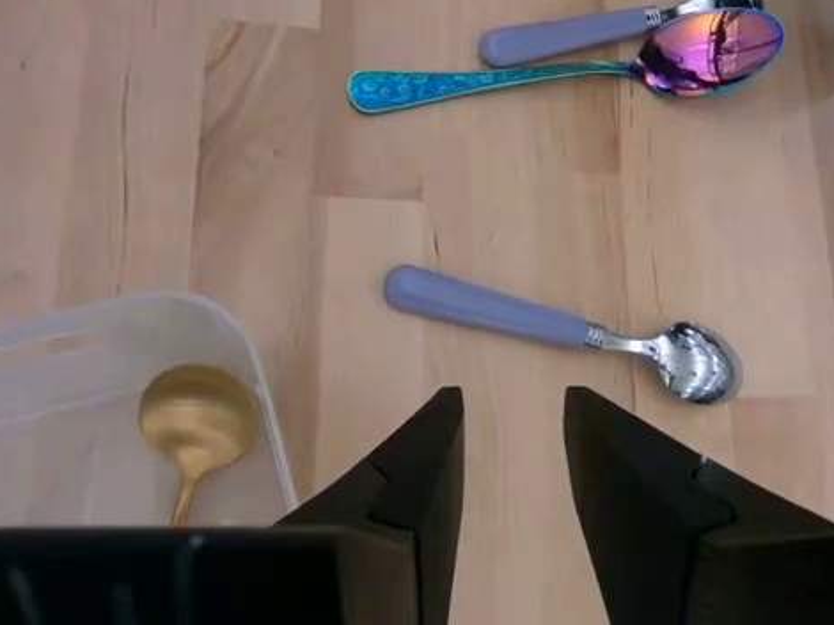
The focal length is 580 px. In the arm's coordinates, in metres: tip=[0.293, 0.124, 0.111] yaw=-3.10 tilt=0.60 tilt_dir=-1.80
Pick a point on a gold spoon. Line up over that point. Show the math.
Gold spoon: at (197, 418)
Going straight down, the gripper lands at: (437, 423)
Error right in the picture ≈ -0.085 m
Error up in the picture ≈ 0.001 m
Picture right, in the arm's axes = (cos(yaw), sin(yaw)) = (cos(-3.10), sin(-3.10)) = (-0.999, -0.042)
Picture up, in the arm's axes = (-sin(yaw), cos(yaw)) = (0.042, -0.999)
Move = error right × picture right + error up × picture up = -0.085 × (-0.999, -0.042) + 0.001 × (0.042, -0.999) = (0.085, 0.003) m
New position = tip + move = (0.293, 0.124) + (0.085, 0.003) = (0.378, 0.127) m
Distance to move = √(0.085² + 0.003²) = 0.085 m
Lined up before moving (within 0.02 m)? 0.085 ≥ 0.02, so no
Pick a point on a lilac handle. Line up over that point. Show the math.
Lilac handle: at (430, 295)
Going straight down, the gripper lands at: (437, 423)
Error right in the picture ≈ -0.005 m
Error up in the picture ≈ 0.050 m
Picture right, in the arm's axes = (cos(yaw), sin(yaw)) = (cos(-3.10), sin(-3.10)) = (-0.999, -0.042)
Picture up, in the arm's axes = (-sin(yaw), cos(yaw)) = (0.042, -0.999)
Move = error right × picture right + error up × picture up = -0.005 × (-0.999, -0.042) + 0.050 × (0.042, -0.999) = (0.007, -0.050) m
New position = tip + move = (0.293, 0.124) + (0.007, -0.050) = (0.300, 0.074) m
Distance to move = √(0.007² + (-0.050)²) = 0.050 m
Lined up before moving (within 0.02 m)? 0.050 ≥ 0.02, so no
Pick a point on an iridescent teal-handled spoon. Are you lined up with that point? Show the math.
Iridescent teal-handled spoon: at (714, 47)
Going straight down, the gripper lands at: (437, 423)
Error right in the picture ≈ 0.122 m
Error up in the picture ≈ 0.169 m
Picture right, in the arm's axes = (cos(yaw), sin(yaw)) = (cos(-3.10), sin(-3.10)) = (-0.999, -0.042)
Picture up, in the arm's axes = (-sin(yaw), cos(yaw)) = (0.042, -0.999)
Move = error right × picture right + error up × picture up = 0.122 × (-0.999, -0.042) + 0.169 × (0.042, -0.999) = (-0.115, -0.174) m
New position = tip + move = (0.293, 0.124) + (-0.115, -0.174) = (0.178, -0.050) m
Distance to move = √((-0.115)² + (-0.174)²) = 0.209 m
Lined up (within 0.02 m)? 0.209 ≥ 0.02, so no
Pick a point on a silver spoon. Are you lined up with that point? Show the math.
Silver spoon: at (694, 359)
Going straight down, the gripper lands at: (437, 423)
Error right in the picture ≈ 0.112 m
Error up in the picture ≈ 0.027 m
Picture right, in the arm's axes = (cos(yaw), sin(yaw)) = (cos(-3.10), sin(-3.10)) = (-0.999, -0.042)
Picture up, in the arm's axes = (-sin(yaw), cos(yaw)) = (0.042, -0.999)
Move = error right × picture right + error up × picture up = 0.112 × (-0.999, -0.042) + 0.027 × (0.042, -0.999) = (-0.111, -0.032) m
New position = tip + move = (0.293, 0.124) + (-0.111, -0.032) = (0.182, 0.092) m
Distance to move = √((-0.111)² + (-0.032)²) = 0.116 m
Lined up (within 0.02 m)? 0.116 ≥ 0.02, so no
